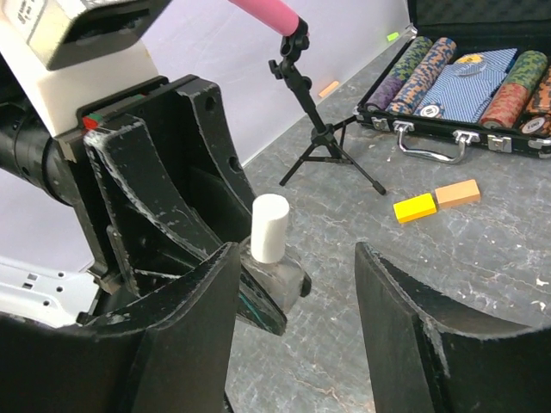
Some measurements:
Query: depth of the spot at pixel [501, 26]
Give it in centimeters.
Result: 55.1 cm
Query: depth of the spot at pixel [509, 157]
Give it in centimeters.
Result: 46.1 cm
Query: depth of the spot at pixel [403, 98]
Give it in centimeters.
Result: 55.9 cm
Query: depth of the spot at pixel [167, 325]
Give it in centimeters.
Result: 7.1 cm
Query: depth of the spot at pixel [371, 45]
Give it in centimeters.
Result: 81.6 cm
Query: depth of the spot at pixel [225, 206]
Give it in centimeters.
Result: 19.8 cm
